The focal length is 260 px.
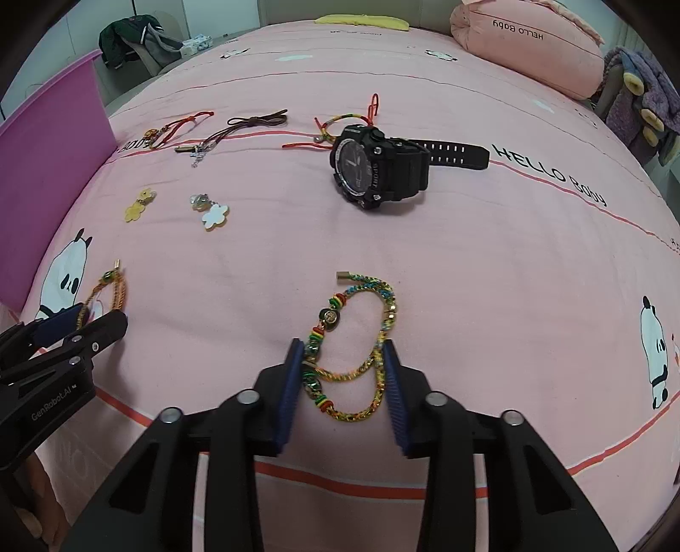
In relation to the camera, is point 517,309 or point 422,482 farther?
point 517,309

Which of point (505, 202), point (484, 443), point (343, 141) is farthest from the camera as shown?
point (505, 202)

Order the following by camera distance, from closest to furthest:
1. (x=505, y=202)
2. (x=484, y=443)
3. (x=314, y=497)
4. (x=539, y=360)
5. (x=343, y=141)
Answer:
(x=484, y=443) → (x=314, y=497) → (x=539, y=360) → (x=343, y=141) → (x=505, y=202)

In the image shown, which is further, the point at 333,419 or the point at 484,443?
the point at 333,419

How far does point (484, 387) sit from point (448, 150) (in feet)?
0.585

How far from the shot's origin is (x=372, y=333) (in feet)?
0.391

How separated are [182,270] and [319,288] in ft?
0.282

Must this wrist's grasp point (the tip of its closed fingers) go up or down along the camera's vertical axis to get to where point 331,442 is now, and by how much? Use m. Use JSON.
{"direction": "down", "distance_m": 0.028}

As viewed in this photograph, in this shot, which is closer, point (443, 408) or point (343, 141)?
point (443, 408)

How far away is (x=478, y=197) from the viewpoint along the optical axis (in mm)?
168

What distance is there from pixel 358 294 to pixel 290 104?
10.04 inches

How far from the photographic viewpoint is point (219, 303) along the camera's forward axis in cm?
12.7

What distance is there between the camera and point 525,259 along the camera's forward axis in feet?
0.467

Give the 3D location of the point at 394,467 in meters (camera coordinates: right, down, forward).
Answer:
(0.022, 0.075, 0.091)

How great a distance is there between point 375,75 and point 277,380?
437 mm

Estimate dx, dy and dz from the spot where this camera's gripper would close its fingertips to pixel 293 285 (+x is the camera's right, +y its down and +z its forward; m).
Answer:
(-0.026, -0.038, 0.003)

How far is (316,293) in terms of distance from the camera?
13.0 centimetres

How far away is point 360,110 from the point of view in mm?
234

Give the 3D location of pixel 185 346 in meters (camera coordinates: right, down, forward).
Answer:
(-0.081, 0.029, 0.115)

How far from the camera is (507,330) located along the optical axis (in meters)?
0.120

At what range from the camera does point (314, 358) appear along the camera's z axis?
4.43 inches

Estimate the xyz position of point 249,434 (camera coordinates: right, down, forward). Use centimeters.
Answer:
(-2.8, 4.3, 6.6)

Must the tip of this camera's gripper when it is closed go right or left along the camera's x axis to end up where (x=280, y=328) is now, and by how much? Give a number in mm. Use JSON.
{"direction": "left", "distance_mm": 30}

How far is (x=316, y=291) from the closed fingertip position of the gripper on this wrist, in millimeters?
38

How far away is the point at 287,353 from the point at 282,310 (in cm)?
2.6

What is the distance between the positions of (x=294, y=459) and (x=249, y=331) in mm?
63

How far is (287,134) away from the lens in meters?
0.206
